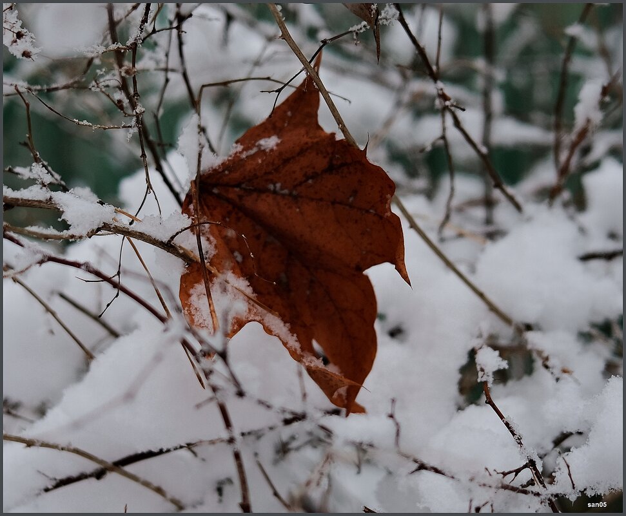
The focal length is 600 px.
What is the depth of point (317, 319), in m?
0.23
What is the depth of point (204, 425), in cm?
24.0
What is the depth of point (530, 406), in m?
0.26
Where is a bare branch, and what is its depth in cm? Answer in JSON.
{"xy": [97, 462], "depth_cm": 21.9}
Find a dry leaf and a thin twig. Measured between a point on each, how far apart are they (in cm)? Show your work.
Dry leaf: at (298, 241), depth ≈ 22.6 cm
Thin twig: at (452, 112), depth ≈ 26.3 cm
Gap across the image ≈ 8.8 cm
Depth gap = 26.3 − 22.6 = 3.7 cm
Total distance = √(gap across the image² + depth gap²) = √(8.8² + 3.7²) = 9.5 cm
